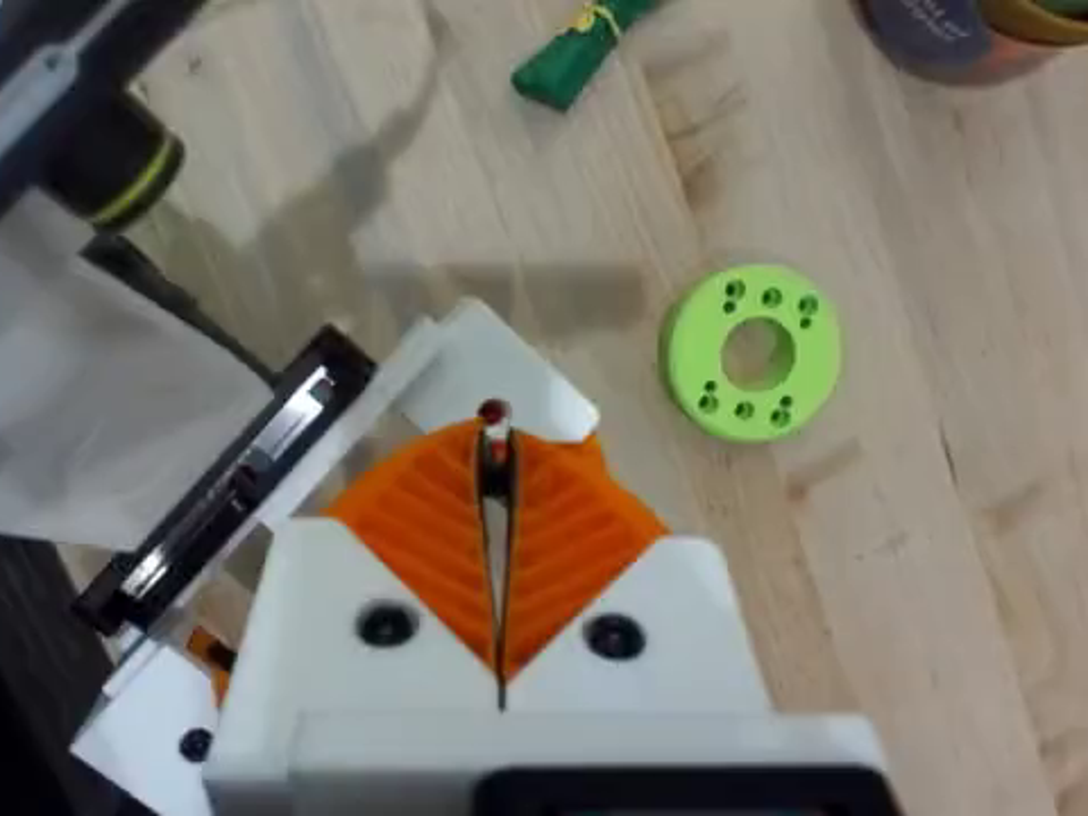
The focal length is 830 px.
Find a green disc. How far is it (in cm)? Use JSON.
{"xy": [753, 404], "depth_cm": 41.3}
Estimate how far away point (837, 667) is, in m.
0.460
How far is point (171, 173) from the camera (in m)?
0.133
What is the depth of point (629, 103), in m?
0.406
